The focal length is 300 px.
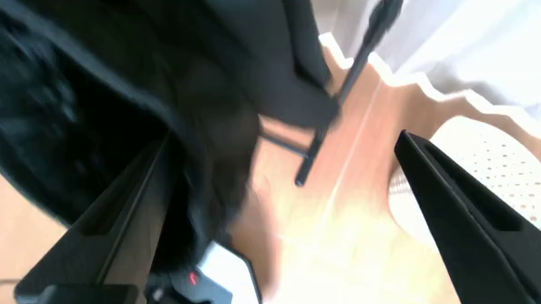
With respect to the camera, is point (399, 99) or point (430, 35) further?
point (399, 99)

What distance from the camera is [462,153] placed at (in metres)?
1.108

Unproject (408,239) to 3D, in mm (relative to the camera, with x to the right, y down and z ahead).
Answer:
(538, 343, 1143)

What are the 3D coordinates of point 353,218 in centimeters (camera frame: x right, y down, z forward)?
(33.0, 26.5, 116.3)

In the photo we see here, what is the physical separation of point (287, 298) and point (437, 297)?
56.9 cm

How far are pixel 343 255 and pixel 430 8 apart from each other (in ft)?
2.915

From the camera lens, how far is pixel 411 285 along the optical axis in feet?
3.659

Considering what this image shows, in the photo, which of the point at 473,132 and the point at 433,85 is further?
the point at 433,85

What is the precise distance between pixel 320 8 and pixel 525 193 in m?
0.915

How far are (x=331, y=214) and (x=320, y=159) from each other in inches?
8.75

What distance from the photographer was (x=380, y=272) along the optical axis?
1127 millimetres

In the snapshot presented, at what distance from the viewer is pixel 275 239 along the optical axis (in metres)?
1.158

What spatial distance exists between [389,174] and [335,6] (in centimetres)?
67.1

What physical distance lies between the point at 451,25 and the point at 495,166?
0.507 m

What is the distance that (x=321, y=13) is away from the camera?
1093mm

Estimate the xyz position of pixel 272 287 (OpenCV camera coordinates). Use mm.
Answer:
(10, 521, 1125)

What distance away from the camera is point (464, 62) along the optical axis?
102.6 cm

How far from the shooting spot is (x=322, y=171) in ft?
3.930

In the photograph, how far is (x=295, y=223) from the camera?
45.93 inches

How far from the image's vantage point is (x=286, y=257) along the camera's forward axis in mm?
1144
